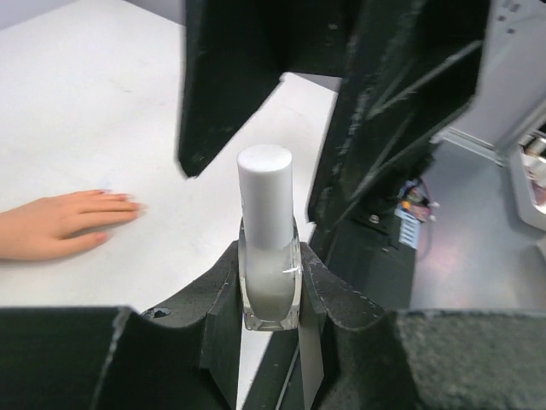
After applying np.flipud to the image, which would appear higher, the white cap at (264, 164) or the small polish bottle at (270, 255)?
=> the small polish bottle
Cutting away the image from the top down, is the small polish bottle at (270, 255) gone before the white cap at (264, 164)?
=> no
